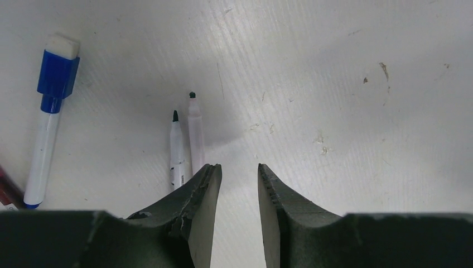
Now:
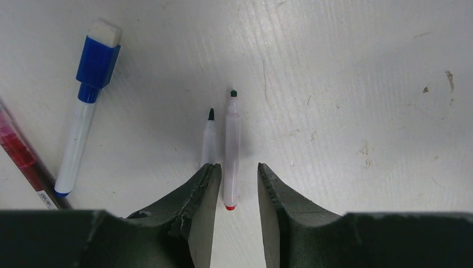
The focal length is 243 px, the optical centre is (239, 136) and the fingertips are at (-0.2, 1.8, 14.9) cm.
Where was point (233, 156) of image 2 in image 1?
[199, 153]
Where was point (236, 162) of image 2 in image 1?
[202, 159]
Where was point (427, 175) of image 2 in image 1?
[378, 157]
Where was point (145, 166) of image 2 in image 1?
[115, 170]
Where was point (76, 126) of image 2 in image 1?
[41, 137]
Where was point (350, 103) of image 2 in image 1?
[300, 96]
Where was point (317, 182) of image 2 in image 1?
[281, 172]
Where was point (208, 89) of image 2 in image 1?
[168, 93]
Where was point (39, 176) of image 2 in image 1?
[6, 190]
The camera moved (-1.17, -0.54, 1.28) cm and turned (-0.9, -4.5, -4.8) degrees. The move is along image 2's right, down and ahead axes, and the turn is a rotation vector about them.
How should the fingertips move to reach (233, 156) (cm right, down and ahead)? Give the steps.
Match in image 1: (199, 153)
Lens distortion: small
Corrected for the turn = (199, 153) rotated by (0.9, 4.5, 4.8) degrees = (217, 146)
Disparity in x = 217 − 233 = -16 px
Pixels from centre = 217 − 239 = -22 px
Depth = (focal length × move right − pixels from centre × move ahead) ÷ disparity = (243 × (-1.17) − (-22) × 1.28) ÷ (-16) = (-284.31 − (-28.16)) ÷ (-16) = -256.15 ÷ (-16) = 16.0 cm
Right of the camera = (x − centre x) × depth ÷ focal length = (233 − 239) × 16.0 ÷ 243 = -0.4 cm
Down from the camera = (y − centre y) × depth ÷ focal length = (156 − 136) × 16.0 ÷ 243 = 1.3 cm
Offset = (right, down, depth) − fingertips = (-0.4, 1.3, 16.0) − (-0.2, 1.8, 14.9) = (-0.2, -0.5, 1.1) cm
Is that point where the fingertips would close? maybe
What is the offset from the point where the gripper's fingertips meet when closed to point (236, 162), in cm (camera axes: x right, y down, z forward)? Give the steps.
Match in image 1: (202, 159)
Lens distortion: small
Corrected for the turn = (202, 159) rotated by (0.9, 4.5, 4.8) degrees = (220, 153)
Disparity in x = 220 − 236 = -16 px
Pixels from centre = 220 − 239 = -19 px
Depth = (focal length × move right − pixels from centre × move ahead) ÷ disparity = (243 × (-1.17) − (-19) × 1.28) ÷ (-16) = (-284.31 − (-24.32)) ÷ (-16) = -259.99 ÷ (-16) = 16.2 cm
Right of the camera = (x − centre x) × depth ÷ focal length = (236 − 239) × 16.2 ÷ 243 = -0.2 cm
Down from the camera = (y − centre y) × depth ÷ focal length = (162 − 136) × 16.2 ÷ 243 = 1.7 cm
Offset = (right, down, depth) − fingertips = (-0.2, 1.7, 16.2) − (-0.2, 1.8, 14.9) = (0.0, -0.1, 1.3) cm
Is that point where the fingertips would close? maybe
